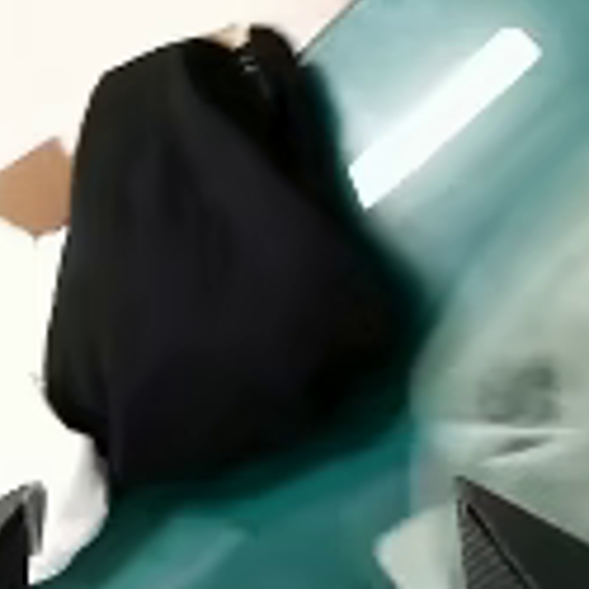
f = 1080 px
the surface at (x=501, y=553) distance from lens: 14 cm
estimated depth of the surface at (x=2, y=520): 15 cm
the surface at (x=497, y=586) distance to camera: 15 cm
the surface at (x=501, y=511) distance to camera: 15 cm
